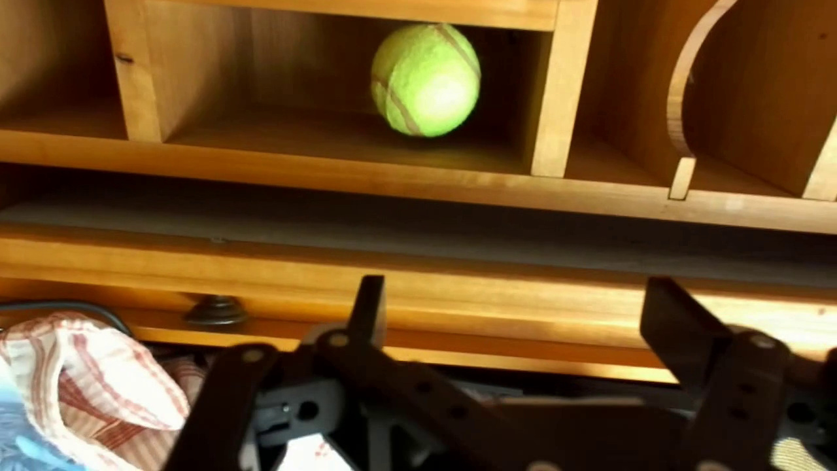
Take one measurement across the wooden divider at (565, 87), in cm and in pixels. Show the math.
Real size ~ 1.8 cm
Opposite edges: (545, 84), (581, 90)
Size in the image = sqrt((581 - 545)**2 + (90 - 84)**2) = 36 px
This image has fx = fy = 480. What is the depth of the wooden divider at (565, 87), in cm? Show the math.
Distance from the camera = focal length * real size / size in the image = 480 * 1.8 / 36 = 24.0 cm
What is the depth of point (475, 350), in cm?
25.6
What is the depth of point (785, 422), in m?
0.114
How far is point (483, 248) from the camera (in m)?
0.272
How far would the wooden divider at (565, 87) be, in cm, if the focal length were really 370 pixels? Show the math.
Distance from the camera = focal length * real size / size in the image = 370 * 1.8 / 36 = 18.5 cm
